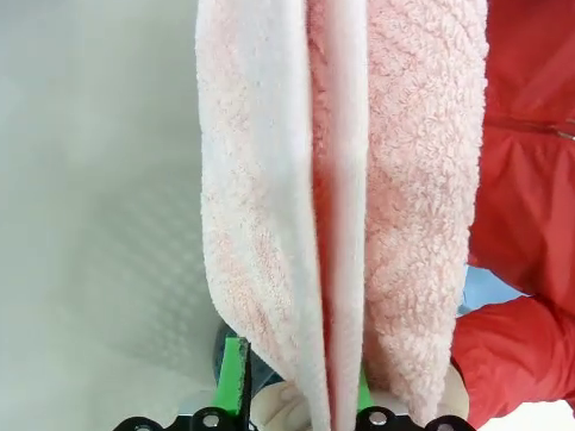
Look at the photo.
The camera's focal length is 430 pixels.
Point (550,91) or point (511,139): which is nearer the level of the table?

point (511,139)

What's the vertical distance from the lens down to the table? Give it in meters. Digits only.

0.527

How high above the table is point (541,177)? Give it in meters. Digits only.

0.271

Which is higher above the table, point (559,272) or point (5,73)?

point (559,272)

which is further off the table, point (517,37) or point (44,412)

point (517,37)

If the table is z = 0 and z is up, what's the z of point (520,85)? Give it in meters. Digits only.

0.238

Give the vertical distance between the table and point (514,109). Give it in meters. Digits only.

0.231

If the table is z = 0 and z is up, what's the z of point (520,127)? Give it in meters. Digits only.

0.239

